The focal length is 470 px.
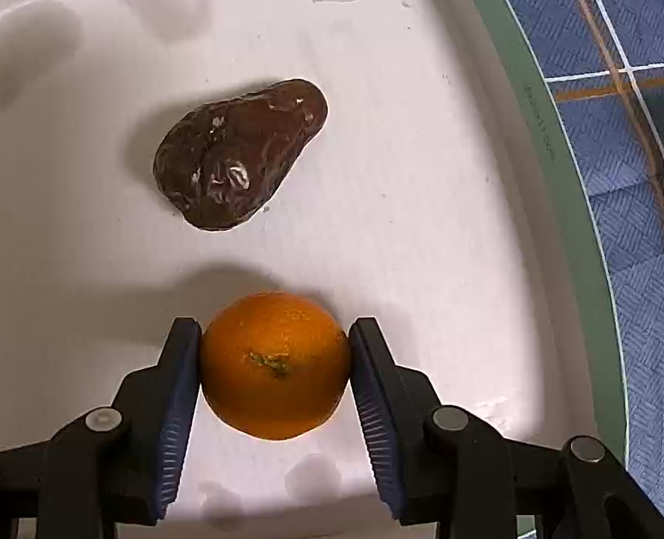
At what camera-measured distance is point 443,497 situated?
0.232ft

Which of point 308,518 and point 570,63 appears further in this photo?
point 570,63

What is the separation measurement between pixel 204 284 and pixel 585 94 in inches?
6.23

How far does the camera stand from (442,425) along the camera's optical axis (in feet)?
0.26

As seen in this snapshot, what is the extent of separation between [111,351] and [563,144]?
0.15 metres

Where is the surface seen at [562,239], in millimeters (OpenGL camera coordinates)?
(72, 7, -134)

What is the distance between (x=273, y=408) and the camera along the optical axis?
0.11 meters

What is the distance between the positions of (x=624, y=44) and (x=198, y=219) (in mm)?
190

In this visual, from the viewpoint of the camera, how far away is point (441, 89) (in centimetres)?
15.2

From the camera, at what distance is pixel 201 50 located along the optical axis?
0.485 feet

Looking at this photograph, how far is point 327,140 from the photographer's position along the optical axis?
147mm

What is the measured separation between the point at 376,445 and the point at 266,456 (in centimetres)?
5.5

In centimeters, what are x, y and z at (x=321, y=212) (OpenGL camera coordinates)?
(-0.3, 1.7, -14.4)

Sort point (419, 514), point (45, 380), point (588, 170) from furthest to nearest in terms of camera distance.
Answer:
point (588, 170)
point (45, 380)
point (419, 514)

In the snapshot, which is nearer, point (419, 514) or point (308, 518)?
point (419, 514)

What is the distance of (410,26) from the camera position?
6.08 inches

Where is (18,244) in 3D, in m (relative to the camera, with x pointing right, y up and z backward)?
(-0.107, 0.006, -0.136)

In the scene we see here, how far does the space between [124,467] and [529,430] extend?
0.414 feet

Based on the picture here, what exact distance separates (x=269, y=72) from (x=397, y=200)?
0.06 metres

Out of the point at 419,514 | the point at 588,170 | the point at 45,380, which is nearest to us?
the point at 419,514

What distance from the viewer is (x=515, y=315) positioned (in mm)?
146

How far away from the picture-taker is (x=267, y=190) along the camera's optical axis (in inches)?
4.83
